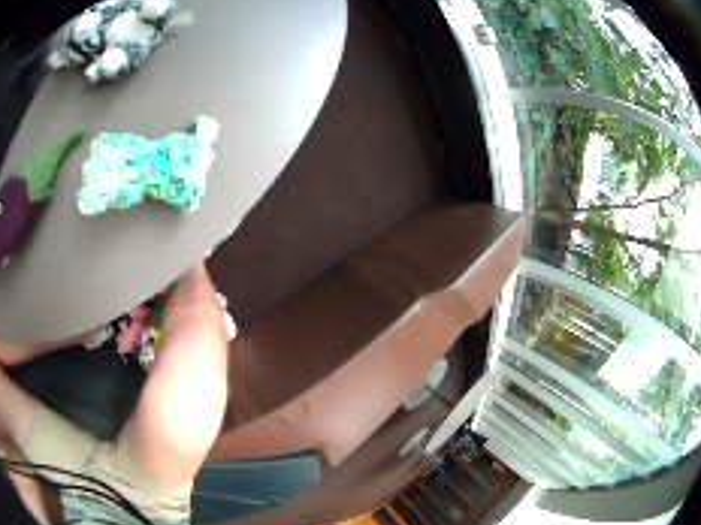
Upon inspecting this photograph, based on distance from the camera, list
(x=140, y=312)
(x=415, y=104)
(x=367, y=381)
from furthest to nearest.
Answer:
1. (x=415, y=104)
2. (x=367, y=381)
3. (x=140, y=312)

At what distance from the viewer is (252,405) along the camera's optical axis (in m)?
0.510

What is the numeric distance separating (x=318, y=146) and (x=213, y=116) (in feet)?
2.142

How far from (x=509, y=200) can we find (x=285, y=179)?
100.3 cm

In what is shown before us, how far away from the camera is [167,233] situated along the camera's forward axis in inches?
8.38

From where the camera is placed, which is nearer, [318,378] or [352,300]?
[318,378]

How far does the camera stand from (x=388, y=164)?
0.952 metres

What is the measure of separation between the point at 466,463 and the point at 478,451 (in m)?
0.337

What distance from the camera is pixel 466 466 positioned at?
3.057 meters

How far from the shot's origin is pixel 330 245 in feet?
3.086

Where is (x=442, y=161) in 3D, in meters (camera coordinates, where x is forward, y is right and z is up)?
(1.094, 0.480, 0.526)

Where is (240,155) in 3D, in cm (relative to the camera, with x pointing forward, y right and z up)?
(23.1, -12.4, 12.6)

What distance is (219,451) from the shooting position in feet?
1.452

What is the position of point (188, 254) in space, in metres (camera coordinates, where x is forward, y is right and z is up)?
(0.235, -0.193, 0.012)

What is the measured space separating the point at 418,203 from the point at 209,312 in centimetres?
103.7

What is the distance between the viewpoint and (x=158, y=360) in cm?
20.7

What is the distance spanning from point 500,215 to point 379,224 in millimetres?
511

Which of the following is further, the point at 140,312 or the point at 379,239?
the point at 379,239

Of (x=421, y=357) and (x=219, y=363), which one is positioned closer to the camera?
(x=219, y=363)

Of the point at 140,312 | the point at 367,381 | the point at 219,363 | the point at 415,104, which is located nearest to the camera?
the point at 219,363

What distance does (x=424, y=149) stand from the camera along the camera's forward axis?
3.348 ft

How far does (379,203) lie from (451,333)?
2.016 feet

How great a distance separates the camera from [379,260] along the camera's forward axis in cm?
86.5
